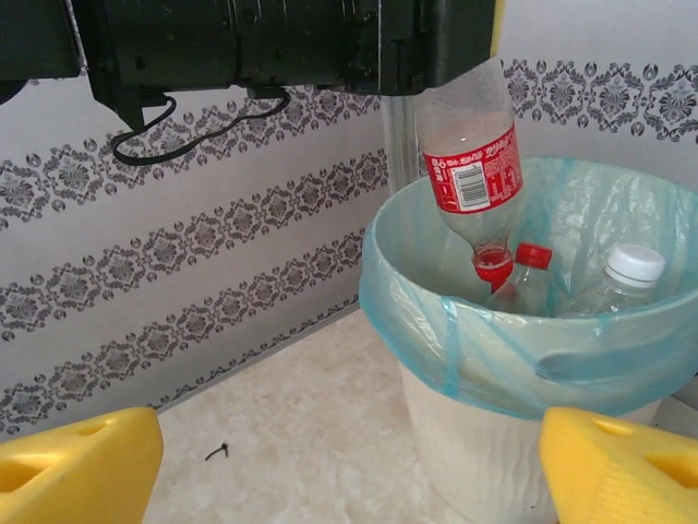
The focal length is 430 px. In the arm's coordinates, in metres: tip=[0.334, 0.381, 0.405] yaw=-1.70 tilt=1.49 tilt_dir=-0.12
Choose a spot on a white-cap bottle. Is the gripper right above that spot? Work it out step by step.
White-cap bottle: at (633, 268)
Spot straight below the gripper: below the picture
Offset right in the picture ≈ 0.170 m
Offset up in the picture ≈ 0.167 m
Picture right, in the arm's axes = (cos(yaw), sin(yaw)) = (cos(-1.70), sin(-1.70)) = (-0.129, -0.992)
Picture up, in the arm's axes = (-sin(yaw), cos(yaw)) = (0.992, -0.129)
Move = offset right × picture right + offset up × picture up = 0.170 × (-0.129, -0.992) + 0.167 × (0.992, -0.129) = (0.144, -0.190) m
Target = tip + move = (0.334, 0.381) + (0.144, -0.190) = (0.478, 0.191) m
Distance to move = √(0.144² + (-0.190)²) = 0.238 m
Lined up (within 0.02 m)? 0.238 ≥ 0.02, so no
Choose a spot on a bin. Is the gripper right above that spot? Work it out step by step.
Bin: at (458, 437)
Spot straight below the gripper: below the picture
Offset right in the picture ≈ 0.058 m
Offset up in the picture ≈ 0.172 m
Picture right, in the arm's axes = (cos(yaw), sin(yaw)) = (cos(-1.70), sin(-1.70)) = (-0.129, -0.992)
Picture up, in the arm's axes = (-sin(yaw), cos(yaw)) = (0.992, -0.129)
Move = offset right × picture right + offset up × picture up = 0.058 × (-0.129, -0.992) + 0.172 × (0.992, -0.129) = (0.163, -0.080) m
Target = tip + move = (0.334, 0.381) + (0.163, -0.080) = (0.497, 0.301) m
Distance to move = √(0.163² + (-0.080)²) = 0.182 m
Lined up (within 0.02 m)? 0.182 ≥ 0.02, so no
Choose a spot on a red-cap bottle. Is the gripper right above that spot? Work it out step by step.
Red-cap bottle: at (531, 261)
Spot straight below the gripper: below the picture
Offset right in the picture ≈ 0.143 m
Offset up in the picture ≈ 0.260 m
Picture right, in the arm's axes = (cos(yaw), sin(yaw)) = (cos(-1.70), sin(-1.70)) = (-0.129, -0.992)
Picture up, in the arm's axes = (-sin(yaw), cos(yaw)) = (0.992, -0.129)
Move = offset right × picture right + offset up × picture up = 0.143 × (-0.129, -0.992) + 0.260 × (0.992, -0.129) = (0.239, -0.175) m
Target = tip + move = (0.334, 0.381) + (0.239, -0.175) = (0.573, 0.206) m
Distance to move = √(0.239² + (-0.175)²) = 0.296 m
Lined up (within 0.02 m)? 0.296 ≥ 0.02, so no
